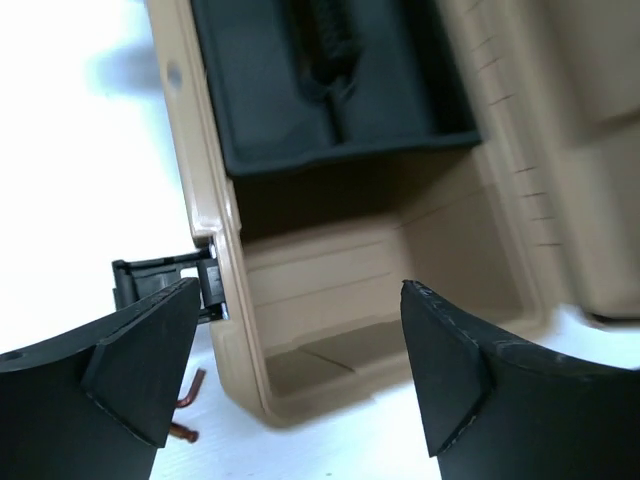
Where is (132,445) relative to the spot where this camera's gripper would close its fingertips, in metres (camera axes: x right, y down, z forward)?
(-0.040, 0.034, -0.052)

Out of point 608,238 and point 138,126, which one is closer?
point 608,238

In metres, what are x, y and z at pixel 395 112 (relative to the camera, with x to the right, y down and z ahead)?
(0.072, -0.113, 0.337)

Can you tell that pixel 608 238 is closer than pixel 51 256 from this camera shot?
Yes

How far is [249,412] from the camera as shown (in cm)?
22.3

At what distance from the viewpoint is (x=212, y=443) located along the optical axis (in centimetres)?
36.9

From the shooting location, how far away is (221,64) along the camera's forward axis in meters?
0.30

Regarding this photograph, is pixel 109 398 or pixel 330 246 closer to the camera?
pixel 109 398

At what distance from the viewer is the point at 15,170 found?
1.198 feet

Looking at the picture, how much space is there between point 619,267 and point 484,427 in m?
0.27

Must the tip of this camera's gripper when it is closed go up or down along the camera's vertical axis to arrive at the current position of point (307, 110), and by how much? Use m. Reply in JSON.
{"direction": "up", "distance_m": 0.124}

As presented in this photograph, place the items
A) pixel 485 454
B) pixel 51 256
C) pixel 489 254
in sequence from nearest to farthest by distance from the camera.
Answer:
1. pixel 485 454
2. pixel 489 254
3. pixel 51 256

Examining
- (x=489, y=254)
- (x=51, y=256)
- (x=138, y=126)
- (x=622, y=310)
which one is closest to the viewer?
(x=622, y=310)

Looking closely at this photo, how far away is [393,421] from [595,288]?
243mm

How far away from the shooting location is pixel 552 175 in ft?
0.96

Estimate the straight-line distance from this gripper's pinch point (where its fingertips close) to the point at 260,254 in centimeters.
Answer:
26.4

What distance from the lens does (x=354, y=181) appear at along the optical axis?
45.2 cm

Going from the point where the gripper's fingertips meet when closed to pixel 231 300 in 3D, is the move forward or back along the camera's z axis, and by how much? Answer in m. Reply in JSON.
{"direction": "forward", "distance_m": 0.082}

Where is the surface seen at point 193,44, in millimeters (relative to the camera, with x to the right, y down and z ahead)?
(-77, -130, 253)

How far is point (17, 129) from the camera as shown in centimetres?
37.2

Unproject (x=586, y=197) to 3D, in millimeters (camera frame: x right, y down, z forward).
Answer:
(201, -34, 285)

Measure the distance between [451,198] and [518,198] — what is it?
6.3 centimetres

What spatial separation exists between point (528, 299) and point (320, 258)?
0.668ft

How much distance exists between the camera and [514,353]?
0.08 metres

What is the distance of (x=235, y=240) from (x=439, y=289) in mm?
244

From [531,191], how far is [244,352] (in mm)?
243

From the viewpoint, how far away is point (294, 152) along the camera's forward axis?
306mm
